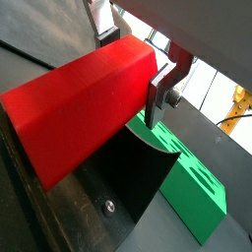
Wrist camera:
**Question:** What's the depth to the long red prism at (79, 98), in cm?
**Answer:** 8.9

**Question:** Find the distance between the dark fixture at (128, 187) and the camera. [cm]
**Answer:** 15.5

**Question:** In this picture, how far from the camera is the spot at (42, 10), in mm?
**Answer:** 321

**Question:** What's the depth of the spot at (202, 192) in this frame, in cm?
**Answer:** 22.2

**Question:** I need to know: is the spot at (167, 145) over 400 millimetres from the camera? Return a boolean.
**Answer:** false

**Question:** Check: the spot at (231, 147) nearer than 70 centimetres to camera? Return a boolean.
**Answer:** true

